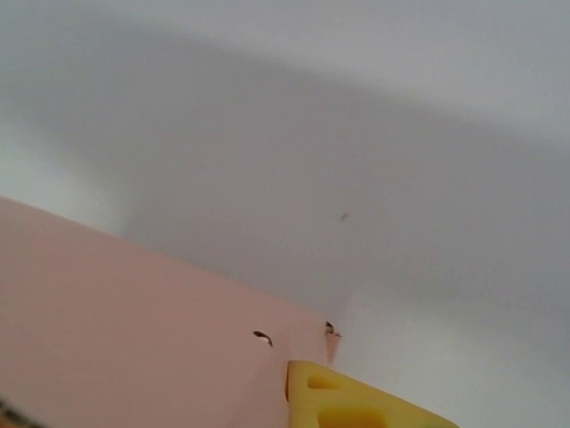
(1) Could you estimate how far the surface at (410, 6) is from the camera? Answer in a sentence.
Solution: The estimated depth of the surface at (410, 6) from the camera is 11.7 in.
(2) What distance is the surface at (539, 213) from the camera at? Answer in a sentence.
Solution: The range from the camera to the surface at (539, 213) is 9.6 in.
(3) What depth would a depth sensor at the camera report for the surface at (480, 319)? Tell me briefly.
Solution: The surface at (480, 319) is at a depth of 8.9 in.
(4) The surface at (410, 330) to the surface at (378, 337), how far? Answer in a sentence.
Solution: The actual distance between the surface at (410, 330) and the surface at (378, 337) is close to 0.7 in.
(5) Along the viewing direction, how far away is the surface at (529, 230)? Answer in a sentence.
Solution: Looking through the camera, the surface at (529, 230) is about 9.5 in away.
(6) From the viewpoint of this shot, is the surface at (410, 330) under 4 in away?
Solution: Nope
